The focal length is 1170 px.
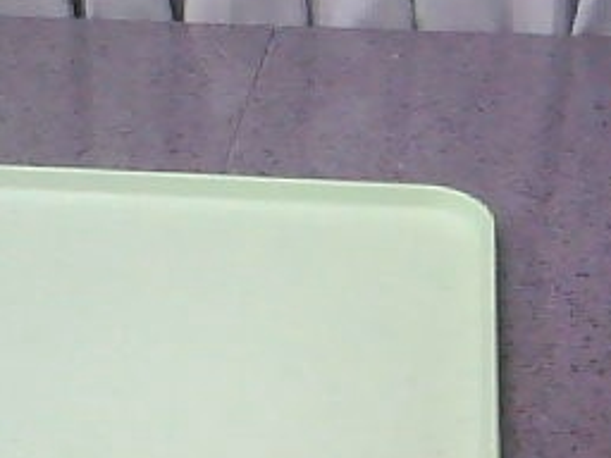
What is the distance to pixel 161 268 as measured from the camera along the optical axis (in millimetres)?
514

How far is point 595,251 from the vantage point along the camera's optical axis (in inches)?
20.50

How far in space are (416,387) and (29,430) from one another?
0.140m

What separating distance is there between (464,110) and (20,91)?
24.9 centimetres

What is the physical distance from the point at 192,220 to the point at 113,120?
125 millimetres

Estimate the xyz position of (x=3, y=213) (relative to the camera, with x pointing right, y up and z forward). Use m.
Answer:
(-0.138, 0.007, 0.557)

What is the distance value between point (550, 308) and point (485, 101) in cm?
20.2

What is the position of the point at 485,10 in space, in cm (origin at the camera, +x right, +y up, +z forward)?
(11.4, 13.8, 73.9)

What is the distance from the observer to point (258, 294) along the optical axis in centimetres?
49.5

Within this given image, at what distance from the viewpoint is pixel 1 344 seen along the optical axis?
0.471 meters

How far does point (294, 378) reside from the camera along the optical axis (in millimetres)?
448

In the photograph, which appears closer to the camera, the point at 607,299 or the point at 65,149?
the point at 607,299

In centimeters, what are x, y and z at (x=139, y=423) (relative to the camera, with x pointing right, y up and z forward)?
(-5.9, -7.0, 42.9)

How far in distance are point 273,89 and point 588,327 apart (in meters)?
0.273

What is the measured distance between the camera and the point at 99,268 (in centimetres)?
51.5

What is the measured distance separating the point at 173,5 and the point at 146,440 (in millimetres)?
419

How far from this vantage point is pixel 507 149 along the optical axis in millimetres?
609

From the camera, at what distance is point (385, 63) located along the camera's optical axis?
0.704 m

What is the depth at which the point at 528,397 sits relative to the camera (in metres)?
0.437
